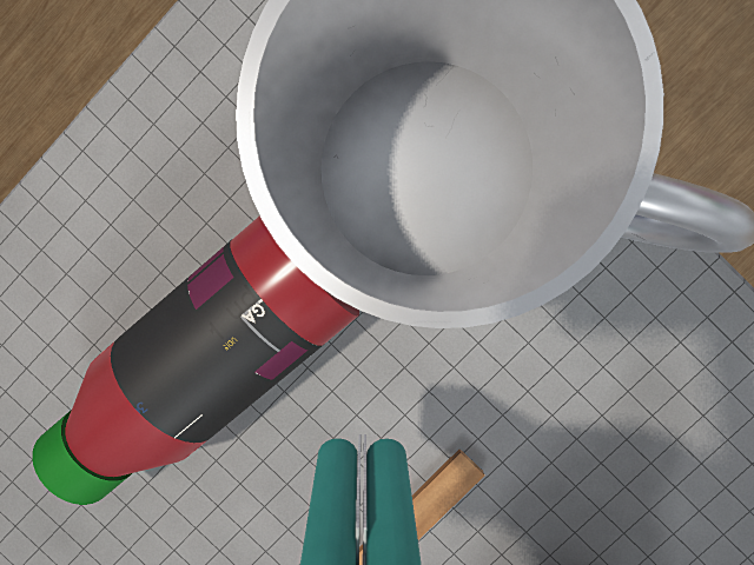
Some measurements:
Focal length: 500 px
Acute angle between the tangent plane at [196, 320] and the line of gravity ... 70 deg
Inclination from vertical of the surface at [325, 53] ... 2 deg
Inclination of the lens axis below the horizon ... 85 deg
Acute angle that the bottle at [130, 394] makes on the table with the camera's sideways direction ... 40 deg
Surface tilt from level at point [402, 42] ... 88 deg
